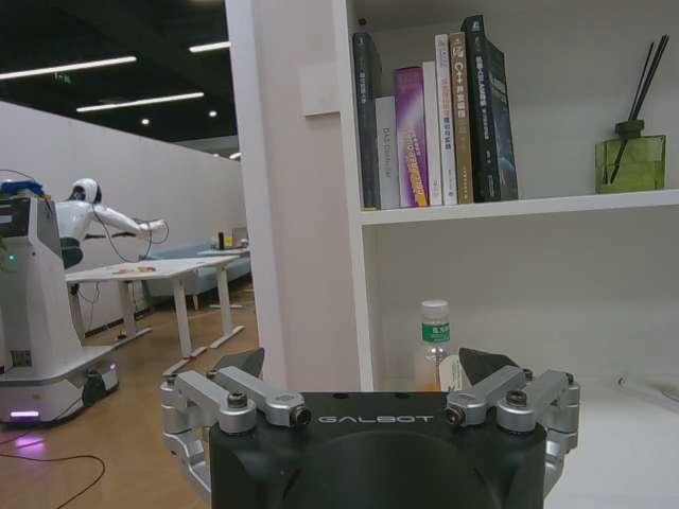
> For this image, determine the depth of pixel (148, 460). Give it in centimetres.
195.4cm
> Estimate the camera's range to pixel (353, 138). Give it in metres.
0.562m
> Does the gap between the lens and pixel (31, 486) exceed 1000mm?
yes
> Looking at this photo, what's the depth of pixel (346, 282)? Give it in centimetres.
84.2cm
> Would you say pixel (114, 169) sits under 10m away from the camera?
yes
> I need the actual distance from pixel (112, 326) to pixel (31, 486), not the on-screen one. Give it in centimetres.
299.0cm
